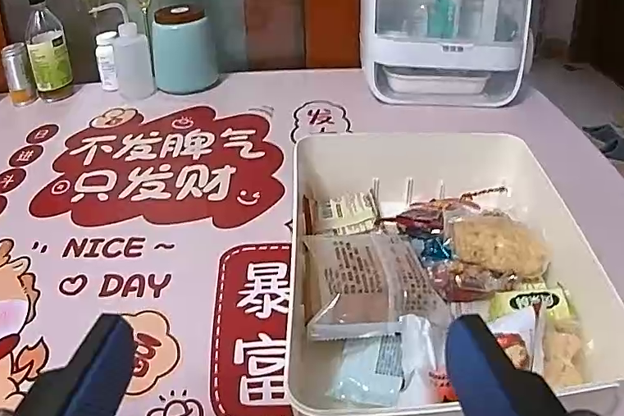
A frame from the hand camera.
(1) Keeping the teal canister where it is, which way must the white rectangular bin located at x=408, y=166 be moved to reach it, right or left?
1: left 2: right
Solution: 1
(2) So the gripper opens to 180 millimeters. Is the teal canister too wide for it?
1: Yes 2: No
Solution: 2
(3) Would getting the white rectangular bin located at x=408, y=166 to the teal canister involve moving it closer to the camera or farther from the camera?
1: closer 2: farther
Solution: 2
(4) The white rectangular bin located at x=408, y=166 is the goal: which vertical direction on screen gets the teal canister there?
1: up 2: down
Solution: 2
